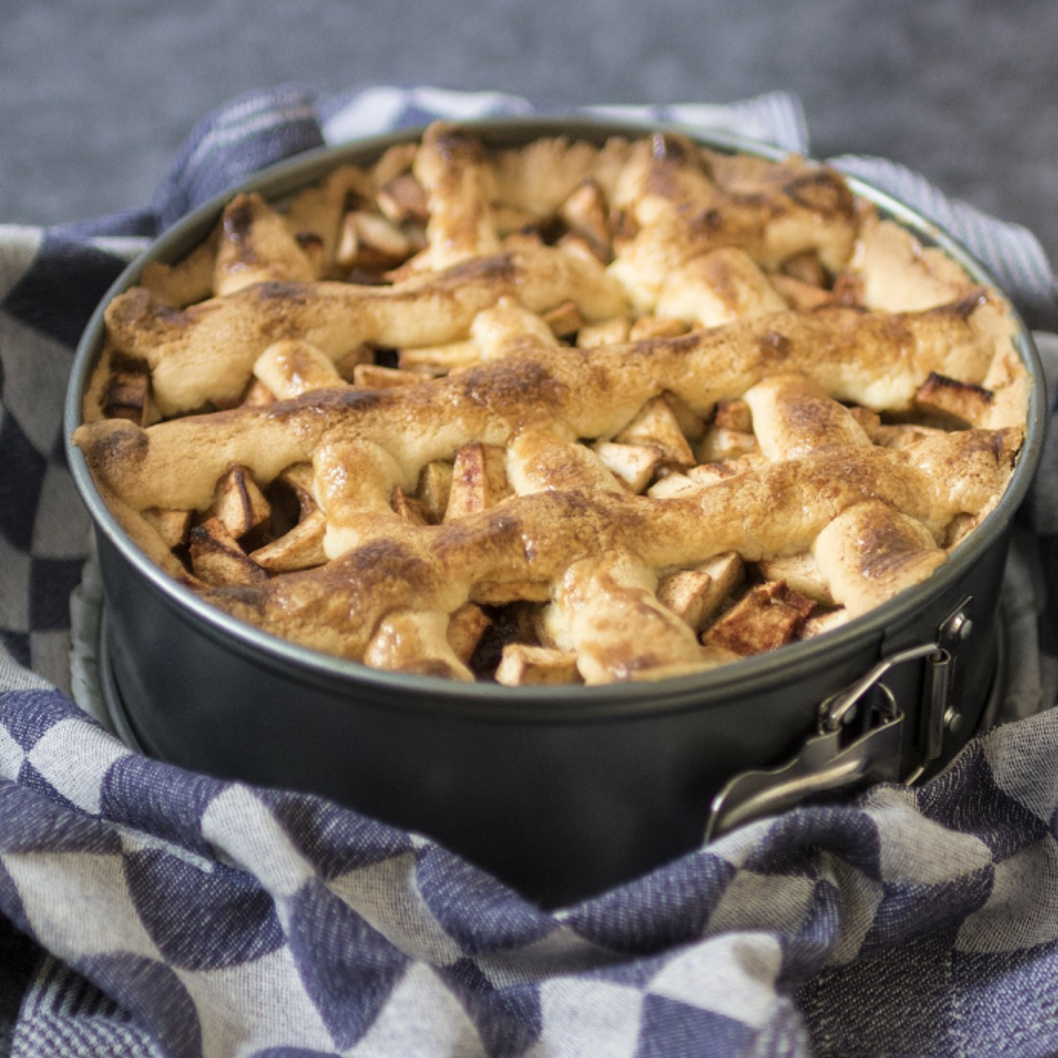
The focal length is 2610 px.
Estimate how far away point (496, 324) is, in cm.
67.2
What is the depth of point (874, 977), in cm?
60.4
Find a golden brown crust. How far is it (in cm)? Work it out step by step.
Pixel: (554, 427)
Edges: (75, 434), (1025, 397)
Apparent size = sqrt((1025 - 75)^2 + (434 - 397)^2) = 951 px
Real size: about 23.6 cm
Distance = focal length * real size / apparent size = 2610 * 23.6 / 951 = 64.8 cm
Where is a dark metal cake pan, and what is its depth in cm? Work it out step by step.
Pixel: (551, 738)
Edges: (109, 643), (986, 693)
Apparent size = sqrt((986 - 109)^2 + (693 - 643)^2) = 878 px
Real size: about 20.0 cm
Distance = focal length * real size / apparent size = 2610 * 20.0 / 878 = 59.5 cm
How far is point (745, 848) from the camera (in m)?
0.579
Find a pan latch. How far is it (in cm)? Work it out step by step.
Pixel: (859, 735)
Edges: (704, 841), (971, 629)
Apparent size = sqrt((971 - 704)^2 + (841 - 629)^2) = 341 px
Real size: about 7.9 cm
Distance = focal length * real size / apparent size = 2610 * 7.9 / 341 = 60.5 cm
